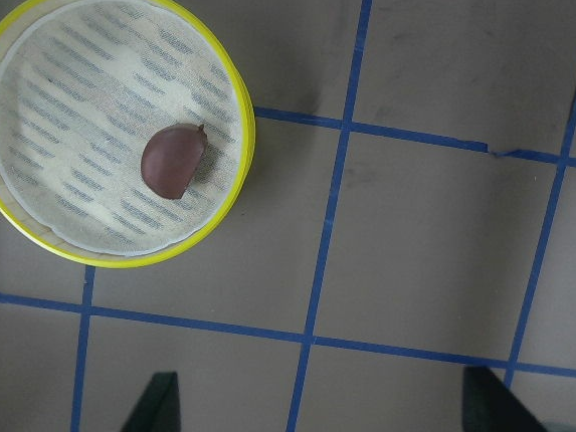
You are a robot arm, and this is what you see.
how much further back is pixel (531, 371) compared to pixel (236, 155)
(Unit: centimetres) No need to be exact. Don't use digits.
Fifteen centimetres.
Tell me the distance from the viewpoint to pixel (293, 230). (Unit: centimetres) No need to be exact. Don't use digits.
Fifty centimetres.
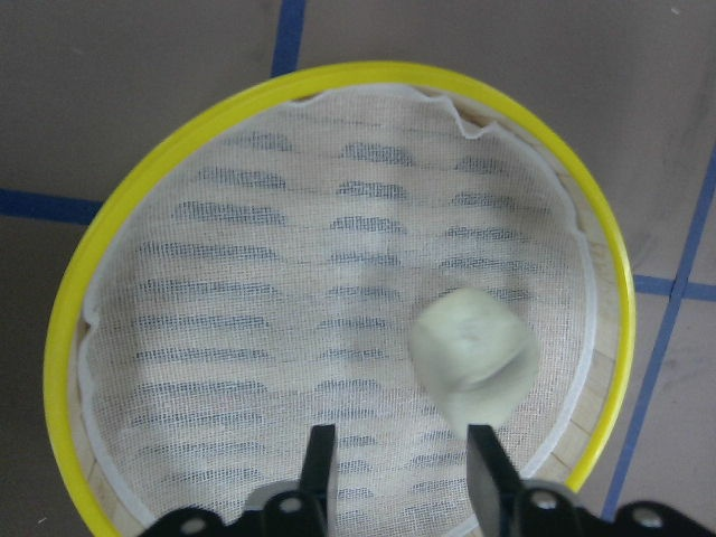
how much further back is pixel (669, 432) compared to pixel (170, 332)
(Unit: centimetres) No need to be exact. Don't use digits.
Thirteen centimetres.
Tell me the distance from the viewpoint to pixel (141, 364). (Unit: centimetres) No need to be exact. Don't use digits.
Twenty centimetres.
